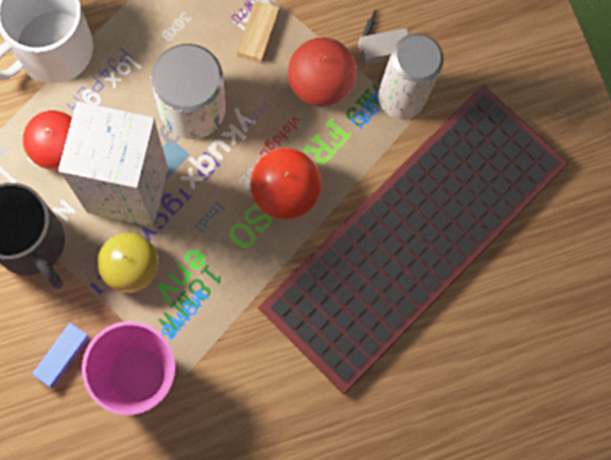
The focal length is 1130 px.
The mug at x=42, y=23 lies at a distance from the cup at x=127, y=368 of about 0.40 meters.
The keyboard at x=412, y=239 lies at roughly 1.23 meters from the camera.
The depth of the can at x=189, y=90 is 1.15 meters.
